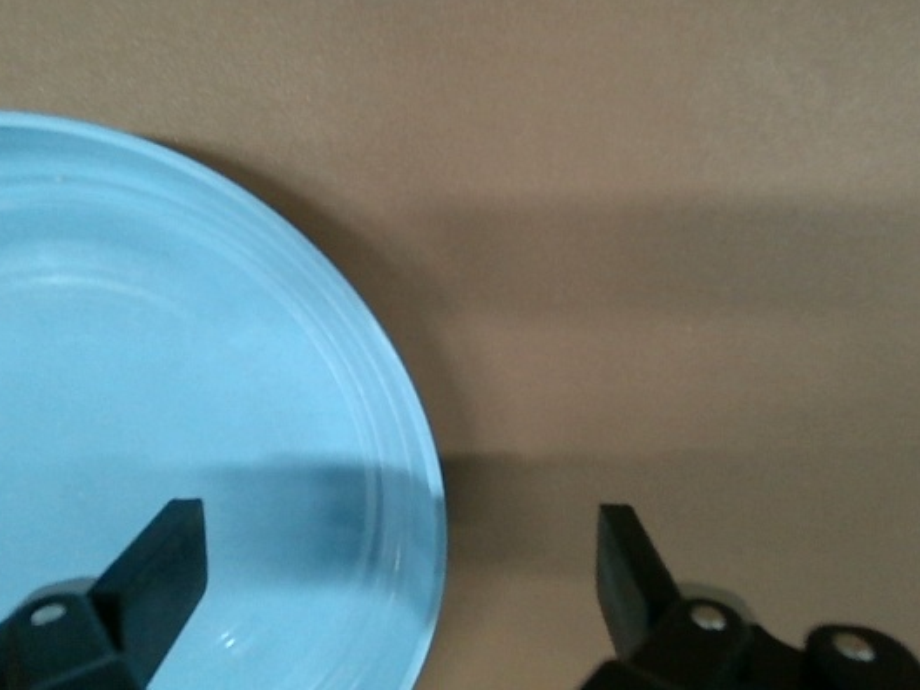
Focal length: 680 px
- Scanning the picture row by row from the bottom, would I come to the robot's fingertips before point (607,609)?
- no
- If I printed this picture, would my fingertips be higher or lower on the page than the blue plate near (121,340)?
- lower
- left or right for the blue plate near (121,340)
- left
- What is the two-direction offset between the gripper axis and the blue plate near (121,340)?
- left: 7.4 cm, up: 4.2 cm
